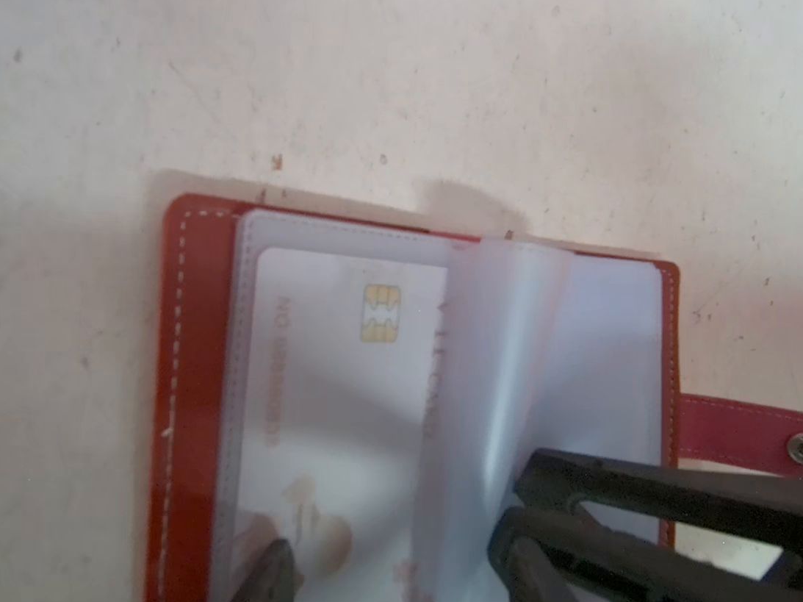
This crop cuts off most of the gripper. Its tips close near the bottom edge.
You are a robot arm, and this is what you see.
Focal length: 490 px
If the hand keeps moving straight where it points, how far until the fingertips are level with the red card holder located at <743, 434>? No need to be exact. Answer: 6 cm
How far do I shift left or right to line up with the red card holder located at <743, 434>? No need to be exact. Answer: right by 12 cm
